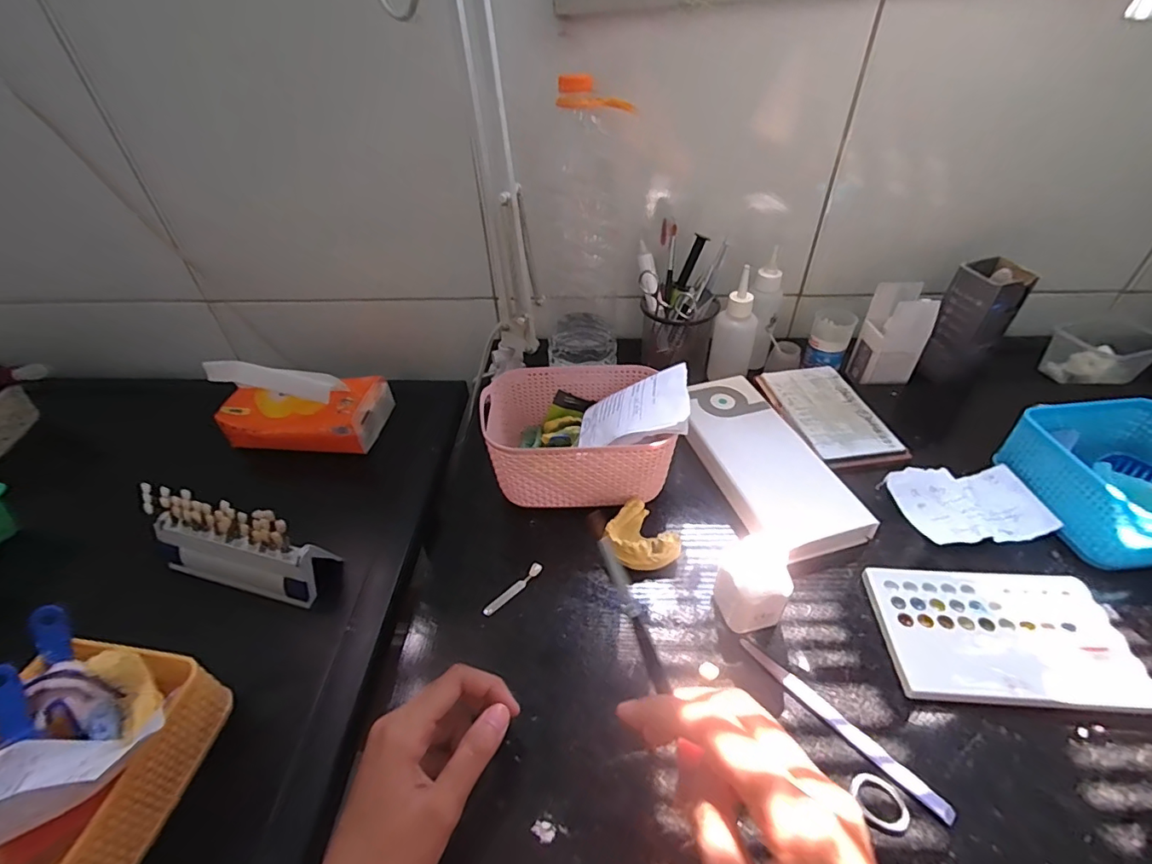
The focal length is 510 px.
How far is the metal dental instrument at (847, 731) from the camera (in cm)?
32.6
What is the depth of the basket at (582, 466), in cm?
48.6
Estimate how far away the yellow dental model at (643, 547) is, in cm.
42.1
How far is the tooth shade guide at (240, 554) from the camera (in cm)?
48.6
